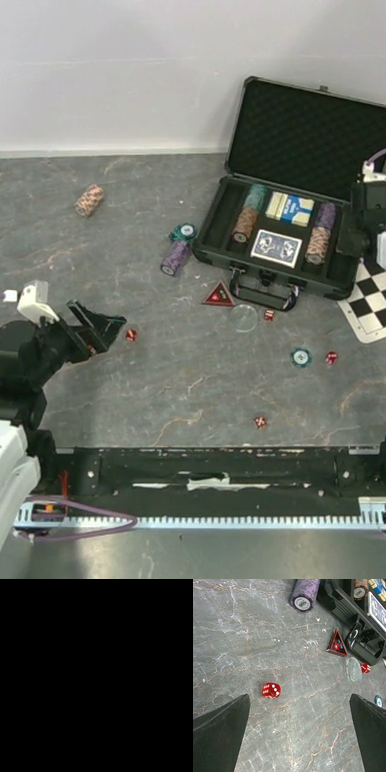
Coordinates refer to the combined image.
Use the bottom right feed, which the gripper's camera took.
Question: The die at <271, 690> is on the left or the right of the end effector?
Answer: Left

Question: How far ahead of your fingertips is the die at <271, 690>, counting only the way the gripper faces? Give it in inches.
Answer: 1.8 inches

